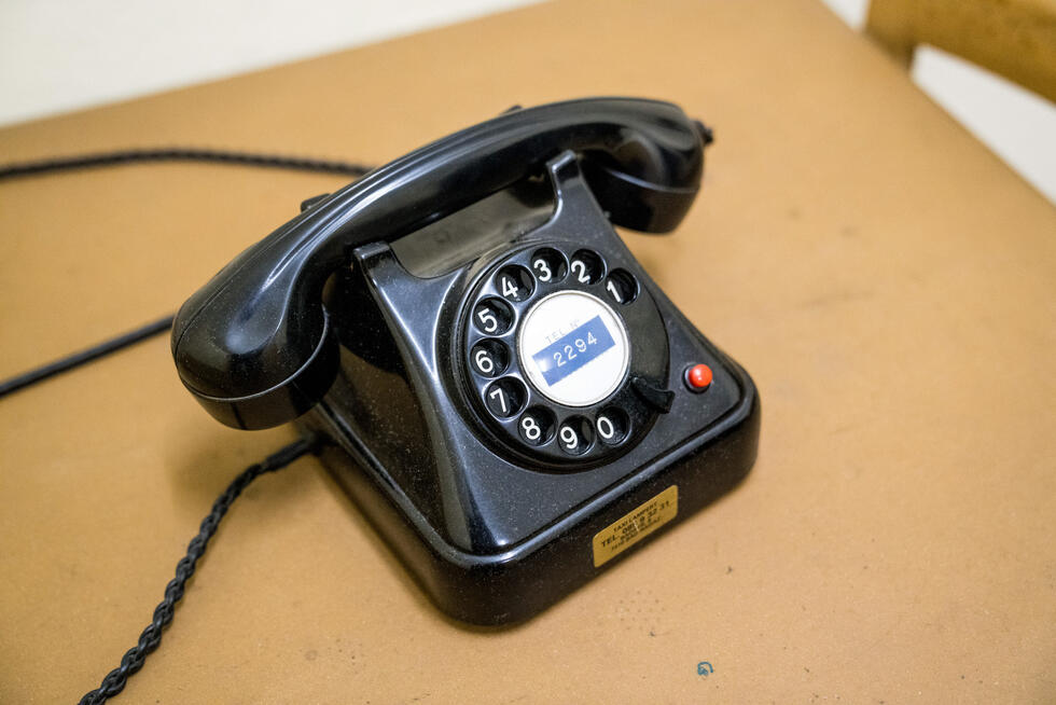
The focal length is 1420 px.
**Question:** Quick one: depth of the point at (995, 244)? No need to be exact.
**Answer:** 0.64m

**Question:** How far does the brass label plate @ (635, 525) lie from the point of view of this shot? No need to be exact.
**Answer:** 0.51m

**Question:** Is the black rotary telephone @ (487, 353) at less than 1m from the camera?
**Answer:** Yep

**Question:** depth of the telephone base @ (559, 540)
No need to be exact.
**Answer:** 0.49m

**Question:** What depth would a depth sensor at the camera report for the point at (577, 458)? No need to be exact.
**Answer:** 0.50m

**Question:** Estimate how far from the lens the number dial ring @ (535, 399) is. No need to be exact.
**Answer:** 0.50m

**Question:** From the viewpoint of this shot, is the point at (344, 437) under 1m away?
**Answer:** Yep

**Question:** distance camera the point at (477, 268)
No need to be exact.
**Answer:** 0.52m

